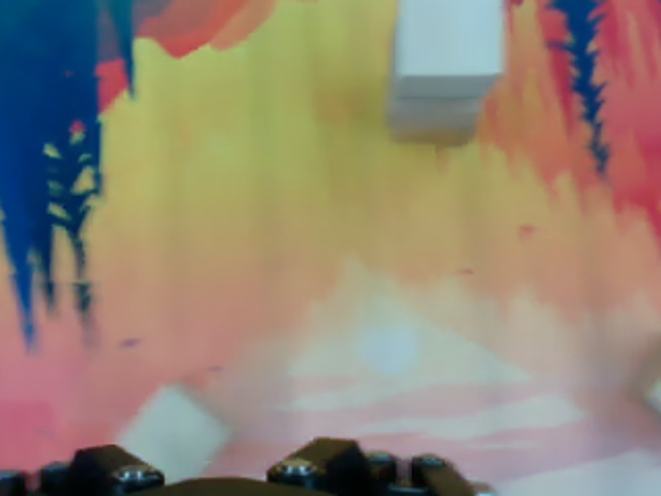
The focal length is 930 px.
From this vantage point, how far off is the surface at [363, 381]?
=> 36.8 centimetres
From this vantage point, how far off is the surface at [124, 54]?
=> 37.6 centimetres
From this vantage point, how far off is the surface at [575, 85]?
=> 37.4 centimetres
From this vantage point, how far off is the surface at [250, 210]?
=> 37.2 centimetres
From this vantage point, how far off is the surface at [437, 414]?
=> 36.7 centimetres
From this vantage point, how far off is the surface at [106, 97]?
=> 37.5 centimetres
